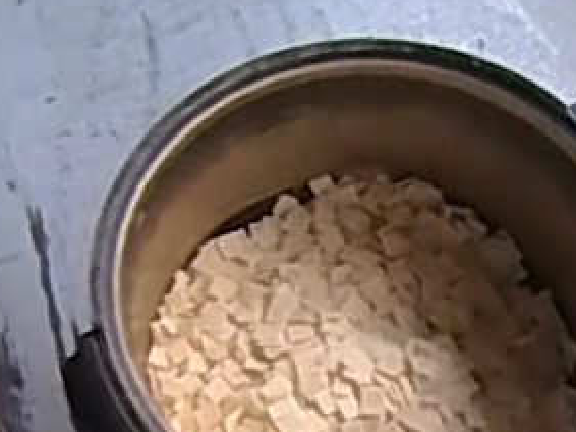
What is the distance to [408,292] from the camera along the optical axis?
54.5cm

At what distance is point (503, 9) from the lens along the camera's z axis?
2.181ft

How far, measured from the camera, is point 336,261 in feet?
1.82

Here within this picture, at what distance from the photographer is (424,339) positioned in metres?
0.53

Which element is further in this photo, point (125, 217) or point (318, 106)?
point (318, 106)

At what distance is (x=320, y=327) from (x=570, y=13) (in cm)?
25.5

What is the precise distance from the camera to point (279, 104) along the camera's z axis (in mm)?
510

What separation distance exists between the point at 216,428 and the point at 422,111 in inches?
6.34

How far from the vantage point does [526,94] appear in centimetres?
49.1

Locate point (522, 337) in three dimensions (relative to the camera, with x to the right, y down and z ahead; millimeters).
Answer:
(104, 54, 539)

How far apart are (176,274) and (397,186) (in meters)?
0.11

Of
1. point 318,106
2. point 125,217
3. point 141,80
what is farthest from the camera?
point 141,80

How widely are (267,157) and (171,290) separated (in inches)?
2.93

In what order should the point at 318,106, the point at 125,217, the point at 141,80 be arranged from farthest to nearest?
the point at 141,80
the point at 318,106
the point at 125,217

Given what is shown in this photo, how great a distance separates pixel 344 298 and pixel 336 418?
0.06 meters

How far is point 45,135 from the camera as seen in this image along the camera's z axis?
0.61m

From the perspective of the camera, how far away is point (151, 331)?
0.54m

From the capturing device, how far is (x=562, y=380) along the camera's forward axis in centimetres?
52.7

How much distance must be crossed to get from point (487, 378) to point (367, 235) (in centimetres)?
8.8

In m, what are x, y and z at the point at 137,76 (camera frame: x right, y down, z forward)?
(-0.081, -0.075, 0.639)

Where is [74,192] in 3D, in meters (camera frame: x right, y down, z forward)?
(-0.108, -0.012, 0.601)
